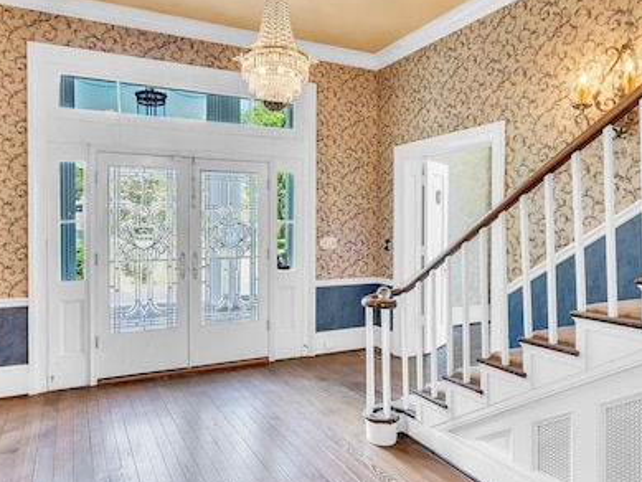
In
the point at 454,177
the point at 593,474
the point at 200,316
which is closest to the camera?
the point at 593,474

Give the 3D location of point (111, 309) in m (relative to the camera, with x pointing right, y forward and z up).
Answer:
(-1.78, 4.22, -0.58)

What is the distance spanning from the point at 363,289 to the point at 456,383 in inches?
106

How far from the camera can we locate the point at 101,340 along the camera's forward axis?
13.8ft

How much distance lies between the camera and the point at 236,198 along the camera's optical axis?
4693 mm

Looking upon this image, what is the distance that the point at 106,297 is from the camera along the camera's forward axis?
13.7 ft

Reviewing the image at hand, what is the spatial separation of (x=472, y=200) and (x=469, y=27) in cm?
305

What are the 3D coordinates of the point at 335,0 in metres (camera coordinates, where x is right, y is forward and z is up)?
(0.12, 3.95, 1.94)

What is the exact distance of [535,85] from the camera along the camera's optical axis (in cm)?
356

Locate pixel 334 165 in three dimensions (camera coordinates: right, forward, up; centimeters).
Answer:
(14, 516, 79)

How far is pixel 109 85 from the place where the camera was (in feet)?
13.7

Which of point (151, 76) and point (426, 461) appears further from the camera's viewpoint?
point (151, 76)

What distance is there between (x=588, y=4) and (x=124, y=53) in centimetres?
356

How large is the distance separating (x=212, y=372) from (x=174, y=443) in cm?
144

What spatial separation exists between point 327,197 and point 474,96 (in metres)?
1.76

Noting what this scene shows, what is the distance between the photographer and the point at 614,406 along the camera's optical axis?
2005 millimetres

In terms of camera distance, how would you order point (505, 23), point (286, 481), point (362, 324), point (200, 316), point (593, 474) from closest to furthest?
point (593, 474), point (286, 481), point (505, 23), point (200, 316), point (362, 324)

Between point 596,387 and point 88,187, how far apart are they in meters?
3.82

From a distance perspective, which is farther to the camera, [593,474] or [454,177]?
[454,177]

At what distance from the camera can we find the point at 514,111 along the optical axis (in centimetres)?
374

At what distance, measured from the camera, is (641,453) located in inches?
75.7

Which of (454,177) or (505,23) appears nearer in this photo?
(505,23)

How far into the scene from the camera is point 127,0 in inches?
155
